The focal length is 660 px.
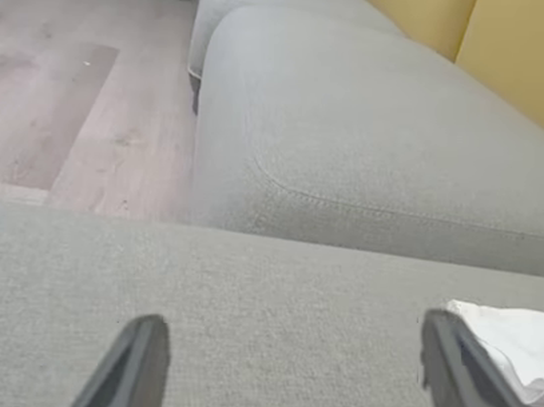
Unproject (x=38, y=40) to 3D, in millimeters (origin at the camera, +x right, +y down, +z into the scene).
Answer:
(-759, -526, 2206)

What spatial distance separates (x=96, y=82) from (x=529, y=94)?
1.215 metres

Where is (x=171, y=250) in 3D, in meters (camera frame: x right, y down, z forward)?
(-0.062, 0.030, 0.408)

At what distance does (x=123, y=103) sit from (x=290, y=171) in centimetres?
124.4

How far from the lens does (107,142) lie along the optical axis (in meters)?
1.551

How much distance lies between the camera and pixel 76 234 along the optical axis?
40.6cm

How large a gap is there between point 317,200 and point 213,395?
0.396 metres

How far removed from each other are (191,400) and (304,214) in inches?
15.49

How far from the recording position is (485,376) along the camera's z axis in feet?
0.277

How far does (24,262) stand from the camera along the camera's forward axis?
1.169 feet

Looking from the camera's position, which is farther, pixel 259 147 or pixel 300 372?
pixel 259 147

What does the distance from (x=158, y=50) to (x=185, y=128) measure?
0.837 metres

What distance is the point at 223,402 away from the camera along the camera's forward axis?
10.85 inches

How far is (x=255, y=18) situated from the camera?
1.413 meters

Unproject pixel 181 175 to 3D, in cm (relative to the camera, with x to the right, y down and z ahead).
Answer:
(-20.2, -6.0, 148.0)

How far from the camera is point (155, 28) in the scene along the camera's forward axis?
9.153 feet

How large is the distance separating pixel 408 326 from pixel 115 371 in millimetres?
298

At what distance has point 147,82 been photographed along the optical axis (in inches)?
81.78

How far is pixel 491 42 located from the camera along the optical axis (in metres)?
1.525
